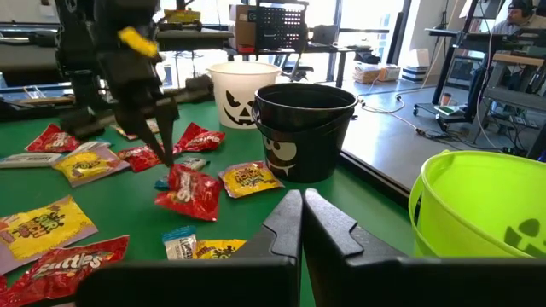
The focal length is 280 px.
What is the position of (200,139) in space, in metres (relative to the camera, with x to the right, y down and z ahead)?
(-0.139, -0.028, 0.493)

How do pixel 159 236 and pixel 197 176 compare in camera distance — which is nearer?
pixel 159 236

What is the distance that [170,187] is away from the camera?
33.8 centimetres

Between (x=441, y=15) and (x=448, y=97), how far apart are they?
7.472ft

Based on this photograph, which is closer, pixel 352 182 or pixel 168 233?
pixel 168 233

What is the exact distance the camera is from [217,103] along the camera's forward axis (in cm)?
58.3

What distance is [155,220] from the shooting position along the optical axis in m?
0.318

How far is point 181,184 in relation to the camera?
33.8cm

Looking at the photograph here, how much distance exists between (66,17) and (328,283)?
678mm

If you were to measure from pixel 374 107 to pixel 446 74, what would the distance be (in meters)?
0.944

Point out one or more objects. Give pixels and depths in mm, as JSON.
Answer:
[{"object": "red squarish wrapped packet", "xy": [188, 189], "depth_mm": 335}]

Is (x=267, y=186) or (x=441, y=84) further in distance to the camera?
(x=441, y=84)

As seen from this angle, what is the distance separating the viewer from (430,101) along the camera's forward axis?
4034 millimetres

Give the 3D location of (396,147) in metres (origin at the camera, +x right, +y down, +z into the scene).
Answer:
(1.126, -0.067, 2.653)

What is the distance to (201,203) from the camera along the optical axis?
330 millimetres

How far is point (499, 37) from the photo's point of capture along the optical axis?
2.644 m

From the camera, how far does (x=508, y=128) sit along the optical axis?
284.9 cm

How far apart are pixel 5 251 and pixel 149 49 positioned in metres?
0.242
